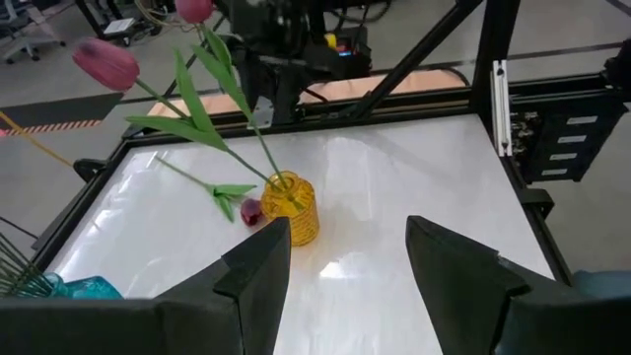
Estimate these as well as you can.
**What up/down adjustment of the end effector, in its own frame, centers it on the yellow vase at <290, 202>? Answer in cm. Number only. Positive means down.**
11.0

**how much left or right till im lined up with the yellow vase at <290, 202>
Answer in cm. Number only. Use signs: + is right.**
-4.6

